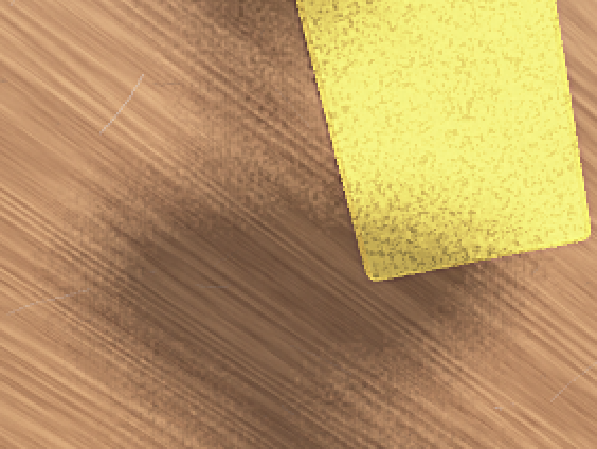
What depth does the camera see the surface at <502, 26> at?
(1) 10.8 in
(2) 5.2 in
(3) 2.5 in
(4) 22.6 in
1
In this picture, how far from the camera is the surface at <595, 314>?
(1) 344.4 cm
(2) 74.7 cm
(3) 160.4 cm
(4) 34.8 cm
4
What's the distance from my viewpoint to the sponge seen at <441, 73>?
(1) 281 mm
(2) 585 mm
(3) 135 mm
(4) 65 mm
1
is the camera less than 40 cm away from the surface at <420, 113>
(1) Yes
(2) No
1
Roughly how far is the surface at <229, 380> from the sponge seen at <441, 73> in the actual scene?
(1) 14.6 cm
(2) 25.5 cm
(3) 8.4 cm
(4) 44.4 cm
1
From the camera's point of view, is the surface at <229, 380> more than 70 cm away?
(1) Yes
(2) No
2
